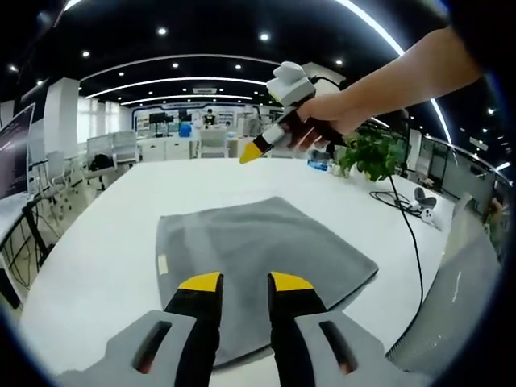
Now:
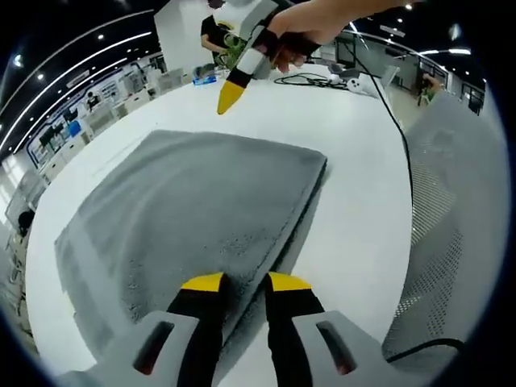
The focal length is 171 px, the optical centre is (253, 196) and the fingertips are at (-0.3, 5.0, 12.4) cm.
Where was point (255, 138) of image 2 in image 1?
[342, 239]
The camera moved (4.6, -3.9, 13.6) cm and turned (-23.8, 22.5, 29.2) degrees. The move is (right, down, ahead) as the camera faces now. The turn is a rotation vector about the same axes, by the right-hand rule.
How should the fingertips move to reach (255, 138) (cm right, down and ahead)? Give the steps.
In image 1: (342, 239)
Lens distortion: too large to triangulate
Estimated depth: about 26.2 cm
Right of the camera: about 0.2 cm
Down from the camera: about -9.3 cm
From the fingertips = (right, down, depth) - fingertips = (0.2, -9.3, 26.2) - (-0.3, 5.0, 12.4) = (0.5, -14.3, 13.8) cm
Would closing now pinch that exact spot? no
